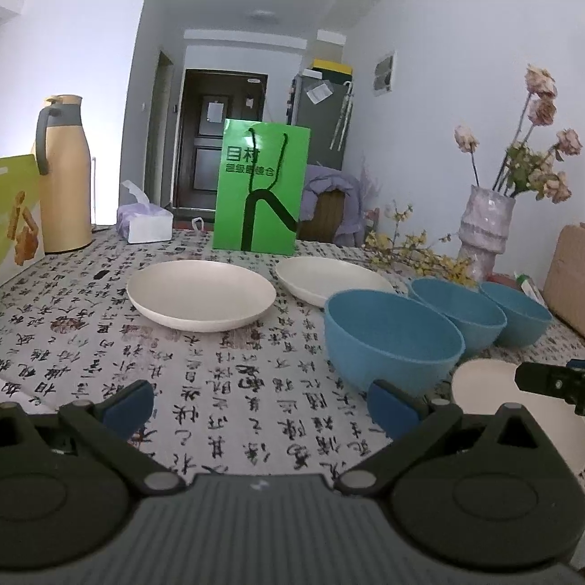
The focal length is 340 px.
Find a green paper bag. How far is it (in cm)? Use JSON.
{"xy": [263, 163], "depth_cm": 65.6}
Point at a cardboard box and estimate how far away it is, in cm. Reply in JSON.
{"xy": [11, 195], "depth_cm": 42.4}
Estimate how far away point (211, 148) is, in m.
4.753
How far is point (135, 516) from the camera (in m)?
0.046
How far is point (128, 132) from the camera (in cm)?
262.5
